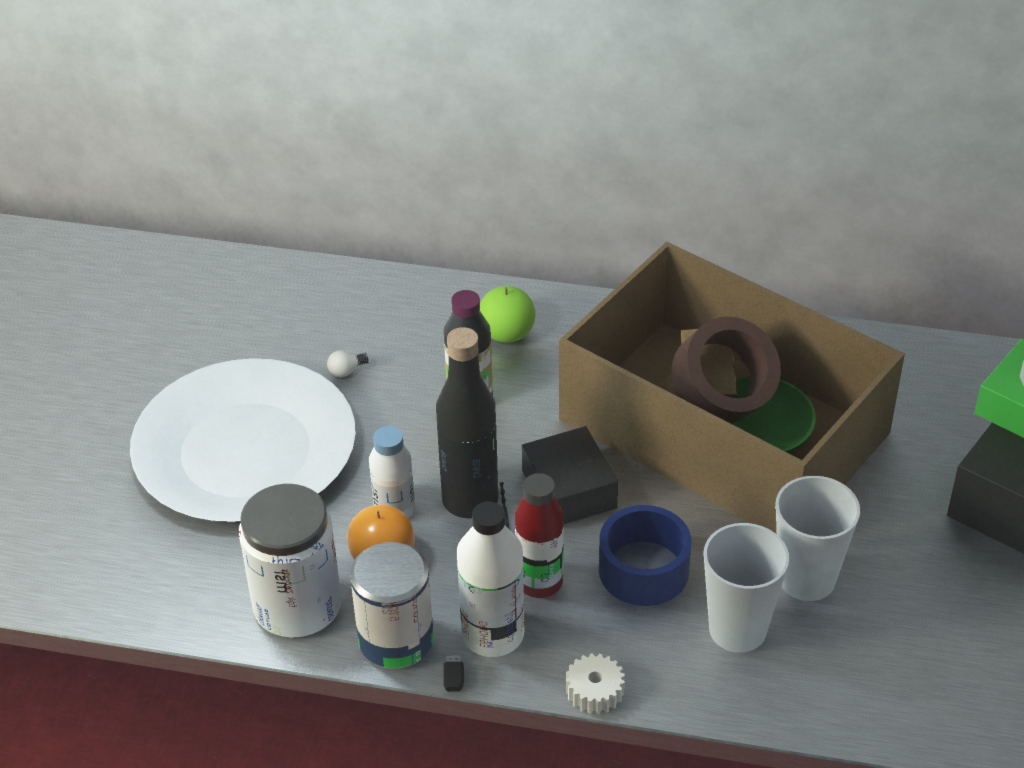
Question: Camera-wise, the gear at [595, 683] or the point at [678, 760], which is closer?
1: the gear at [595, 683] 2: the point at [678, 760]
Answer: 1: the gear at [595, 683]

Question: Camera-wise, the point at [509, 189] or the bottle at [391, 471], which is closer?
1: the point at [509, 189] 2: the bottle at [391, 471]
Answer: 2: the bottle at [391, 471]

Question: Camera-wise, the point at [334, 107] or the box at [573, 472], which is closer?
1: the box at [573, 472] 2: the point at [334, 107]
Answer: 1: the box at [573, 472]

